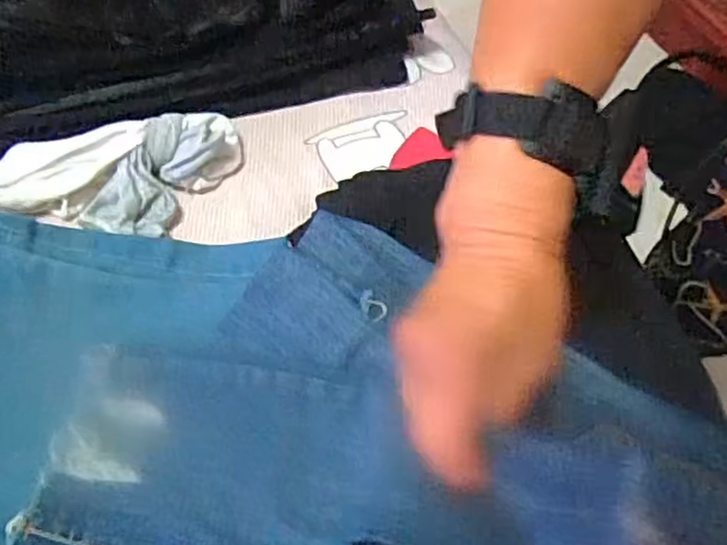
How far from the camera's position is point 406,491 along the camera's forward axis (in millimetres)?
375

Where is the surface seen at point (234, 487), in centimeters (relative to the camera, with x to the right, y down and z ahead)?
(-7.5, 12.5, 39.1)

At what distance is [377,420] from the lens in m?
0.399

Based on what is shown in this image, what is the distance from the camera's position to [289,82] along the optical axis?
0.594 metres

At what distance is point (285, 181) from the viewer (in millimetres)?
574

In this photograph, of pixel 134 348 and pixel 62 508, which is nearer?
pixel 62 508

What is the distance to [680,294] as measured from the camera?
579 millimetres

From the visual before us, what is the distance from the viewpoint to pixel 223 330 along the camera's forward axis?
1.422 feet

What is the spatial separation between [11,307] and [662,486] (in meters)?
0.429

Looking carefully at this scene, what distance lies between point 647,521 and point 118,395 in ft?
1.077

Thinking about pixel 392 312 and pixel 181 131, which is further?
pixel 181 131

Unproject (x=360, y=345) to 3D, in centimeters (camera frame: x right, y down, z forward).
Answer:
(-0.3, 4.5, 41.6)

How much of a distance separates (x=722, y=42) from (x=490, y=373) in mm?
453

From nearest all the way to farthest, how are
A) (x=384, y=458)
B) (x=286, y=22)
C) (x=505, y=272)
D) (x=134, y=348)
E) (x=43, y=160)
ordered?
(x=505, y=272)
(x=384, y=458)
(x=134, y=348)
(x=43, y=160)
(x=286, y=22)

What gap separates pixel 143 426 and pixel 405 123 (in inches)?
13.50

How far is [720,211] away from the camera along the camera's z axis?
547 mm

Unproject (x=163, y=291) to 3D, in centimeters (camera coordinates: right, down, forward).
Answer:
(-13.7, 1.3, 45.7)

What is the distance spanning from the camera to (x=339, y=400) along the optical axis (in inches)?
16.08

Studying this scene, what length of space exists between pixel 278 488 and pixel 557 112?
252 millimetres

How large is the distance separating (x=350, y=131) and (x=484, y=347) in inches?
13.28

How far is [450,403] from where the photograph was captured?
11.72 inches

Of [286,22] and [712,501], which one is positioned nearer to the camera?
[712,501]

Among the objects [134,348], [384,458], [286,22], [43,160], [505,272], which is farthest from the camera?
[286,22]
